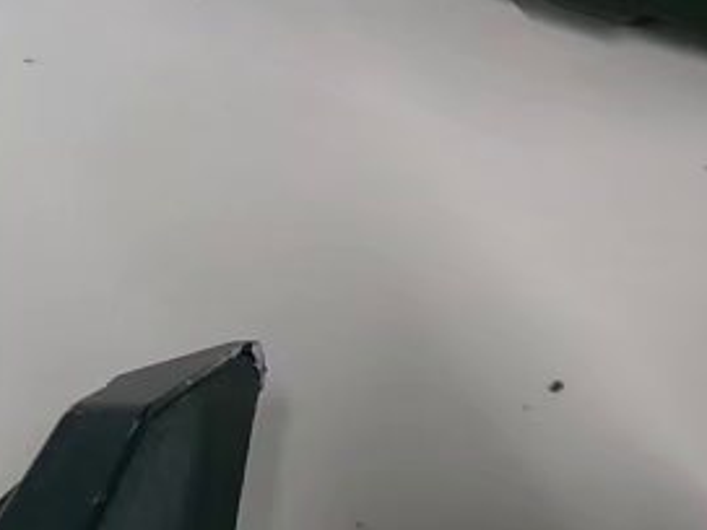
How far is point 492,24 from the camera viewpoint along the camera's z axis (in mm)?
167

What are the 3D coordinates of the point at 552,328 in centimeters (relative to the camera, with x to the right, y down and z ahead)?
(2.5, 0.8, 12.5)

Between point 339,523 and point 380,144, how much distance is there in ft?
0.195

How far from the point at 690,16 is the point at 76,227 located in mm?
97

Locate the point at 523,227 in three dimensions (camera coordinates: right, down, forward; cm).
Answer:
(2.3, -0.5, 13.6)

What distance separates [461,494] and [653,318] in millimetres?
35

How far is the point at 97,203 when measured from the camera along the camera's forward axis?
141 millimetres

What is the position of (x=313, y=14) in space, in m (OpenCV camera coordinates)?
(-0.006, -0.040, 0.170)

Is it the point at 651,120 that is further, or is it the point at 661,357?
the point at 651,120

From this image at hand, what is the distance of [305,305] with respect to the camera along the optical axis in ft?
0.424

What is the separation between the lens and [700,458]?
0.368 ft

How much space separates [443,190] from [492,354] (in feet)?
0.092

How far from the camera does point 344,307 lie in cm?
12.9

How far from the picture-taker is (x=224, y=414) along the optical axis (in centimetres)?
9.6

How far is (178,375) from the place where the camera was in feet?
0.305

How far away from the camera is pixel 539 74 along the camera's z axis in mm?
158

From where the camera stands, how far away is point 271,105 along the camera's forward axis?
15.5 cm
